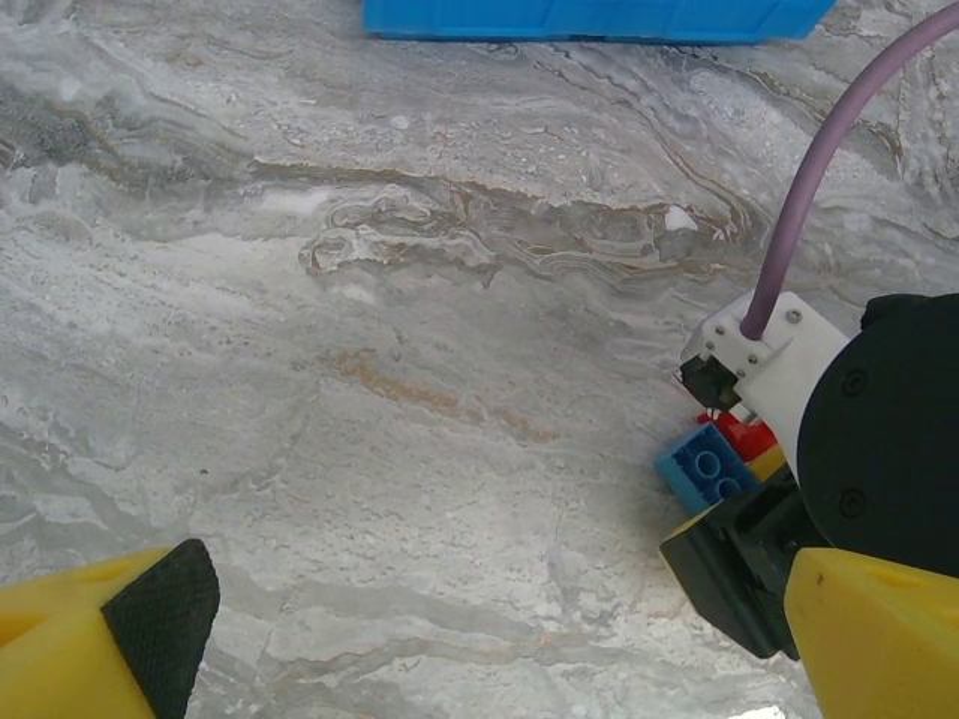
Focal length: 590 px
<question>Do you disagree or agree: the gripper isn't to the left of the blue brick located at (700, 465) in the wrist camera image.</question>
<answer>Disagree.</answer>
<question>Is the red lego located at (751, 441) closer to the image's right edge than to its left edge?</question>
<answer>Yes.</answer>
<question>Which side of the photo is the blue brick located at (700, 465) on, right or left?</question>
<answer>Right.</answer>
